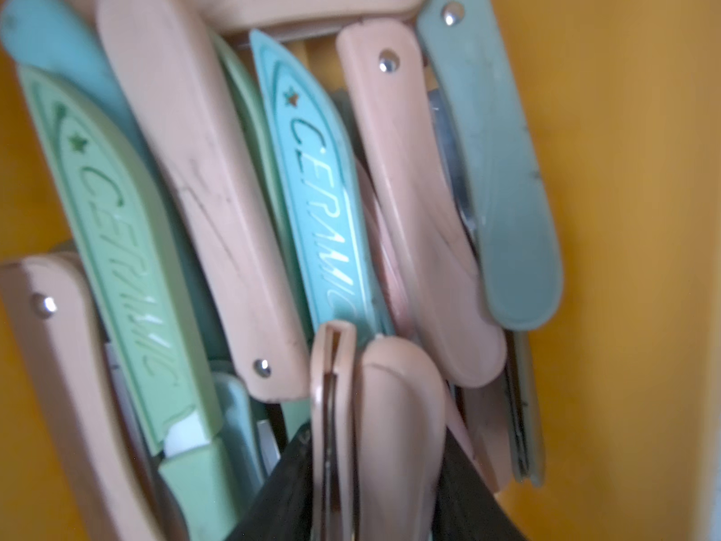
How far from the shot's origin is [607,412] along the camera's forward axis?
0.272 feet

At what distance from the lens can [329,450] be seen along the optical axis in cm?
7.1

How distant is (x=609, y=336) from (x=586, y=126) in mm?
51

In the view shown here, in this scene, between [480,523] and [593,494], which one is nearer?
[480,523]

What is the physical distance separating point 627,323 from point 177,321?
0.360ft

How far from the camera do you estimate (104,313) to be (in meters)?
0.072

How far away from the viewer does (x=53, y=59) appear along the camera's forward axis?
6.7 cm

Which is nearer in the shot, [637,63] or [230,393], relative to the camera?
[637,63]

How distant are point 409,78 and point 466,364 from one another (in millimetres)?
76

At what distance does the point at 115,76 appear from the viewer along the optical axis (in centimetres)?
7.0

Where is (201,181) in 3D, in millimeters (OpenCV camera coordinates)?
(-38, -20, 72)

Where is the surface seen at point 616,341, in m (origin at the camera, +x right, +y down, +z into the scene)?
(0.066, 0.017, 0.077)

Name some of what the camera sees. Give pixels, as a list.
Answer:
- pink folding fruit knife [399,411]

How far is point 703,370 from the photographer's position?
62 mm

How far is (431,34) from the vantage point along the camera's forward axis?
83mm

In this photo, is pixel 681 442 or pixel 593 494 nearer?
pixel 681 442

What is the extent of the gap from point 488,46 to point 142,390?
123mm

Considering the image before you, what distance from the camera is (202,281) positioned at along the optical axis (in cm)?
8.1
